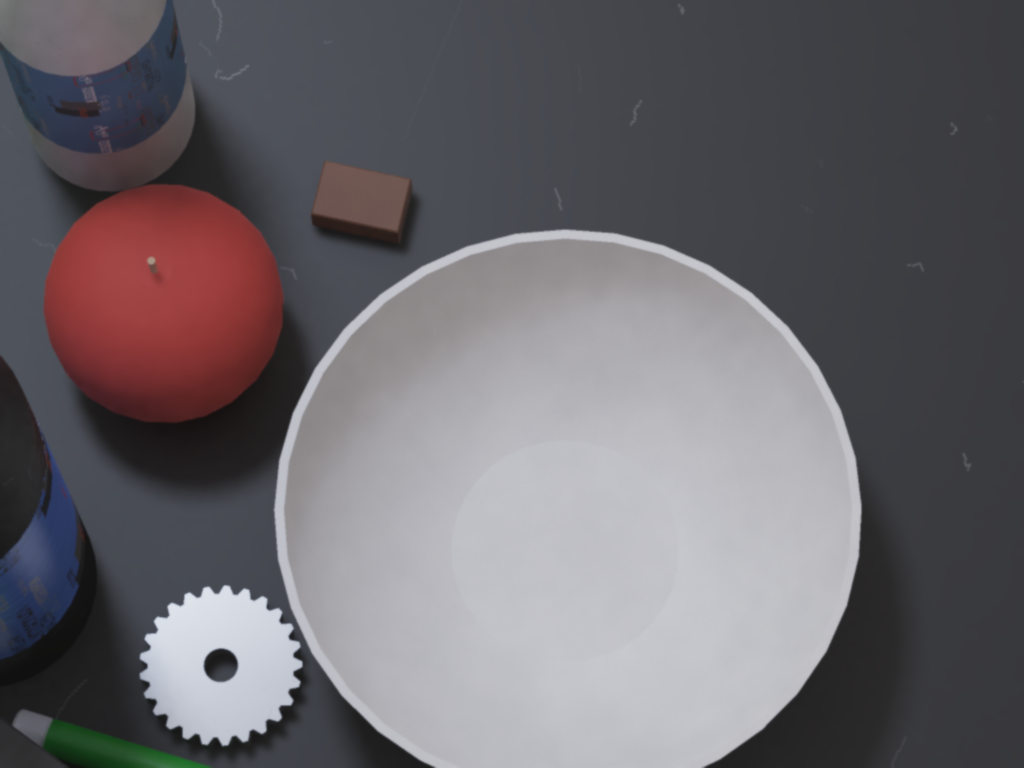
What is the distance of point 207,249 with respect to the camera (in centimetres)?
123.7

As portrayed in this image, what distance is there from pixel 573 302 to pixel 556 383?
32 mm

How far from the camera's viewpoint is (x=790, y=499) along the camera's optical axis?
1.259 meters

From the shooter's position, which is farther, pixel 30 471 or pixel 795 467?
pixel 795 467

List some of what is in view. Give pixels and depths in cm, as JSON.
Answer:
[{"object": "bowl", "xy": [567, 508], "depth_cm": 128.2}, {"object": "block", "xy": [361, 202], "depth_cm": 130.3}]

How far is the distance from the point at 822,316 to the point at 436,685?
0.629 feet

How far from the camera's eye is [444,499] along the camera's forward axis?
1.281 meters

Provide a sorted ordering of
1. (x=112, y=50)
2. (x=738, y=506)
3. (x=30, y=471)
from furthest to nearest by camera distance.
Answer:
(x=738, y=506) → (x=112, y=50) → (x=30, y=471)

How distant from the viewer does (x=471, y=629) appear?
4.164ft

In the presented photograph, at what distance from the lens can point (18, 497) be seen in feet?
3.611

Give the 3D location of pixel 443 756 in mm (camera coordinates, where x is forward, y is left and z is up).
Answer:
(1212, 22, -122)

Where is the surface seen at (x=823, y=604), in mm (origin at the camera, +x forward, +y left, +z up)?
(1228, -103, -73)

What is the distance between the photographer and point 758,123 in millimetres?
1325

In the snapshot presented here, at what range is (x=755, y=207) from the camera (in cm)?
131.7

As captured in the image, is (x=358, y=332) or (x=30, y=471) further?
(x=358, y=332)

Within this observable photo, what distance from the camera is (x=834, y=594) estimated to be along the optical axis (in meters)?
1.220

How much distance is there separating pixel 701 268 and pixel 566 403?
7.8 centimetres

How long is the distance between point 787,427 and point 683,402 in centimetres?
4.2
